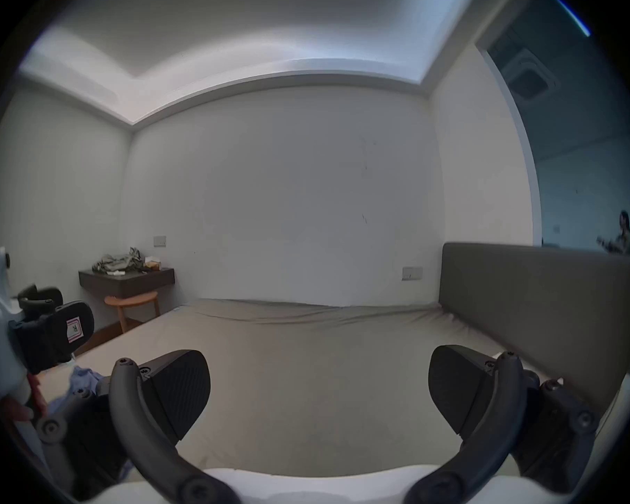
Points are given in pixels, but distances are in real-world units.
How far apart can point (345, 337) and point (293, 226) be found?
84.9 cm

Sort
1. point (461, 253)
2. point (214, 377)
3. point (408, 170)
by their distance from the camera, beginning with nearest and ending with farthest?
point (214, 377) < point (461, 253) < point (408, 170)

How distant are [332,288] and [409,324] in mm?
607

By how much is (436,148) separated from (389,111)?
1.651ft

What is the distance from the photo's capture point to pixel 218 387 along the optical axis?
0.516m

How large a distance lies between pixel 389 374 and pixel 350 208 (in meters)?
1.100

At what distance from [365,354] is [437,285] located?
99.9cm

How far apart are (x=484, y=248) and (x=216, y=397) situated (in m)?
1.426

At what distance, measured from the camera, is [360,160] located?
137.6 cm

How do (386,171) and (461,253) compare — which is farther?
(386,171)

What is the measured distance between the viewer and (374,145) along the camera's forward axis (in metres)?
1.364

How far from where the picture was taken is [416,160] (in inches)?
53.27

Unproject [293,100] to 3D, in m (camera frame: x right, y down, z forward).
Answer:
(-0.183, -1.297, 1.368)

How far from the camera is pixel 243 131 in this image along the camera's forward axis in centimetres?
139.9

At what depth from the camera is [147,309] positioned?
1505 mm

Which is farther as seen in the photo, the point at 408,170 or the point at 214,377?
the point at 408,170

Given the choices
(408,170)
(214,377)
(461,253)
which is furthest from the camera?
(408,170)

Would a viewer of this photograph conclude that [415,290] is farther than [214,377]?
Yes

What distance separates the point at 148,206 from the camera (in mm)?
1474

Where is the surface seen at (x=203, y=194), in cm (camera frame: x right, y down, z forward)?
(-93.2, -48.1, 144.2)

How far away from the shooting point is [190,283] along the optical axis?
58.71 inches

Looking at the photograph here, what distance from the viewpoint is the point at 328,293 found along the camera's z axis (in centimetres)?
143.8

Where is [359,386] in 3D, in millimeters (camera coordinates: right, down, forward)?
(152, 464, 567)
